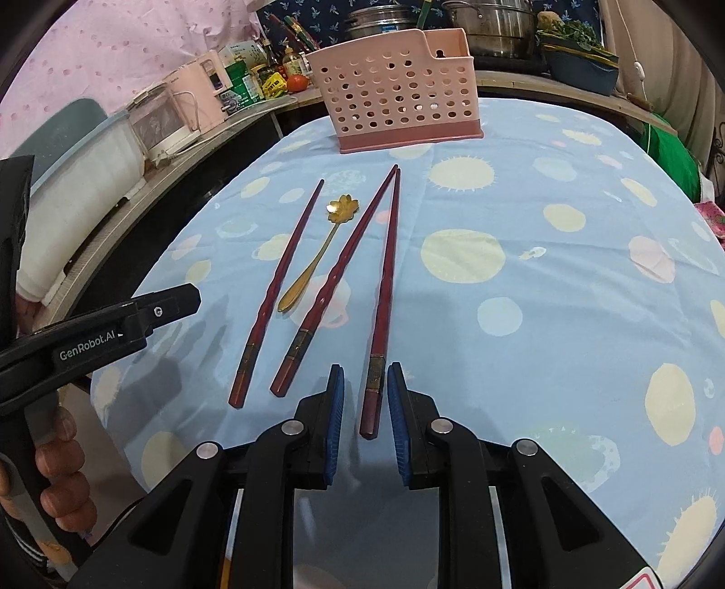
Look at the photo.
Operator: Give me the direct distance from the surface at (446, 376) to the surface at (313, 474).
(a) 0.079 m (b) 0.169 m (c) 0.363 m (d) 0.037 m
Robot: (a)
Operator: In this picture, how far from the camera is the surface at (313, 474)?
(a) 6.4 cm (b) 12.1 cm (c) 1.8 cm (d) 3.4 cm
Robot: (a)
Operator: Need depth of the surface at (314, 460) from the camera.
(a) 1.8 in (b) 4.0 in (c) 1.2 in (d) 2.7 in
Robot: (d)
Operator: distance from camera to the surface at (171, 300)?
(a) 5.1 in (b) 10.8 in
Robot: (a)
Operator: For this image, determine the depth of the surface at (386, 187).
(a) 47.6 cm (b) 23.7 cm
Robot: (b)
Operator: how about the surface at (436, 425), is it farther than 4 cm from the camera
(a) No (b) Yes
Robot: (b)
